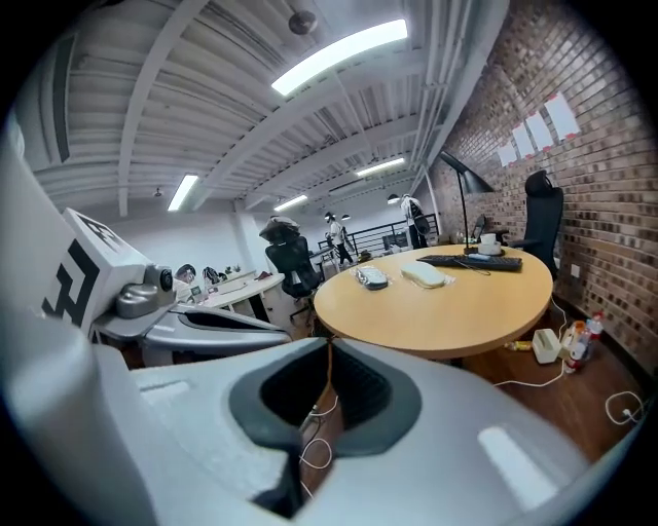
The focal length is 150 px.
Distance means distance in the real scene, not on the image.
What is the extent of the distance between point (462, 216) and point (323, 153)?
335.6cm

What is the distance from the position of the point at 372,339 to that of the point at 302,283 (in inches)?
62.72

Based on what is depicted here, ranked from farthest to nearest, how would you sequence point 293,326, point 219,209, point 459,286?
point 219,209 > point 293,326 > point 459,286

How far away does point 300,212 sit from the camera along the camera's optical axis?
5.63 metres

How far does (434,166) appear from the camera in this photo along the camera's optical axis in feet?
11.07

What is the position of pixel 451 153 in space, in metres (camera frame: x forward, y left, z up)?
(2.224, -2.417, 2.174)

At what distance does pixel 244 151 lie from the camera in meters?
2.03

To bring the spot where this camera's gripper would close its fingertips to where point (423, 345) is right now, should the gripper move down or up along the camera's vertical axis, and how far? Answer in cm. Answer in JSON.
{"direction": "down", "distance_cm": 10.5}

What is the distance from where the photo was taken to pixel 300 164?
3338 mm

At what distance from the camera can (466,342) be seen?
8.18 inches

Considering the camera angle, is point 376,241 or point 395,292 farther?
point 376,241

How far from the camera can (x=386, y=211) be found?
5013mm

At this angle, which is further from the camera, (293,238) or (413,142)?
(413,142)

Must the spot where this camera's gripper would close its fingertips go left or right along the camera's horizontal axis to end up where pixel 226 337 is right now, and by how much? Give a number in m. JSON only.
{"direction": "left", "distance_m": 0.069}

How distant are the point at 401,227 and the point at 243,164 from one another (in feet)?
15.74

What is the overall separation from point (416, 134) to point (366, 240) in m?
3.39

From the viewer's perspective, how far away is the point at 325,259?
18.011 feet

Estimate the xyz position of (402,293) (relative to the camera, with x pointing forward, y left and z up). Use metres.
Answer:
(0.488, -0.242, -0.104)

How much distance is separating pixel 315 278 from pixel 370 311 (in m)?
1.52

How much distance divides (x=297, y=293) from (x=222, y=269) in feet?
10.47

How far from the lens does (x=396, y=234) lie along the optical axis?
473.6 centimetres

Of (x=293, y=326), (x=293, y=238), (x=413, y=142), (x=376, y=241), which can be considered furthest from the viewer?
(x=376, y=241)

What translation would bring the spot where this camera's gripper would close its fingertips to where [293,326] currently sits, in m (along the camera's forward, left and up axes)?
(1.917, 0.503, -0.830)

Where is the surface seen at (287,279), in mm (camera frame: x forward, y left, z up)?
(1860, 530, -215)

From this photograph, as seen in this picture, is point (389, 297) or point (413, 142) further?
point (413, 142)

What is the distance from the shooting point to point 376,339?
0.31m

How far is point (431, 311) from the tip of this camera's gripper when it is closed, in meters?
0.36
